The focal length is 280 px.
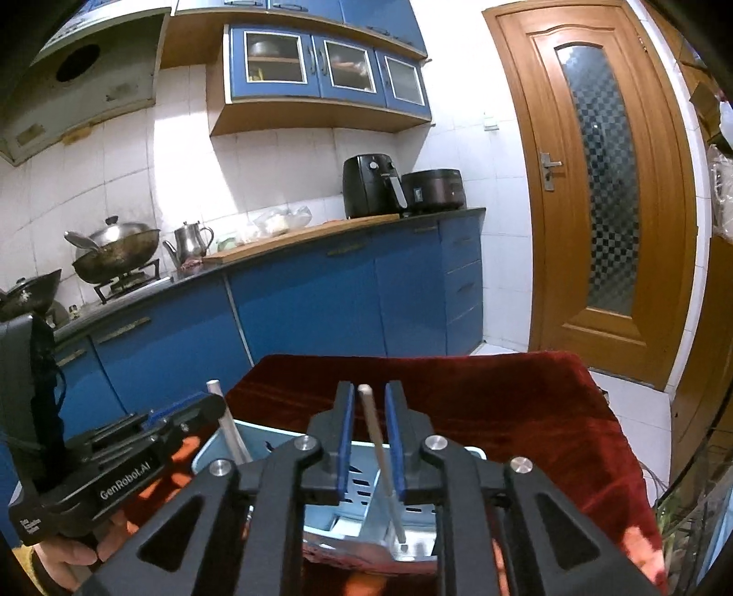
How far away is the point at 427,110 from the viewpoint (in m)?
1.19

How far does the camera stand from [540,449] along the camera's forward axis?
0.23m

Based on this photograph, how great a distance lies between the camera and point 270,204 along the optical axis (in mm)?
1103

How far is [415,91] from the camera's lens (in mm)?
1113

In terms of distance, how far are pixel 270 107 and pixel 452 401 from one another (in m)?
1.09

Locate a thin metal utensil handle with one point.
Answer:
(380,454)

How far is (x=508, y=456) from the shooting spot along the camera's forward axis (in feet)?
0.77

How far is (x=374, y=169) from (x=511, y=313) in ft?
3.32

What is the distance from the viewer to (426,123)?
126.5 centimetres

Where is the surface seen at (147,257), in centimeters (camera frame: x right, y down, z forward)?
(-64.4, -17.8, 62.5)

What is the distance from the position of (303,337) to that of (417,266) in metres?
0.52

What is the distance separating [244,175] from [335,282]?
2.230 feet

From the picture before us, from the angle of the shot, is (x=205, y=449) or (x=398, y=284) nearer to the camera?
(x=205, y=449)

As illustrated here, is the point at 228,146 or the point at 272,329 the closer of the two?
the point at 272,329

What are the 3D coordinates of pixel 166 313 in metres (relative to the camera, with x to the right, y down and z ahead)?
(-0.453, -0.011, 0.518)

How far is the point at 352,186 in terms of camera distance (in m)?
1.10

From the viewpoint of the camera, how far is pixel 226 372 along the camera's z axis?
0.64 metres

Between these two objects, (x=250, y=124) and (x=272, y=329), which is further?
(x=250, y=124)
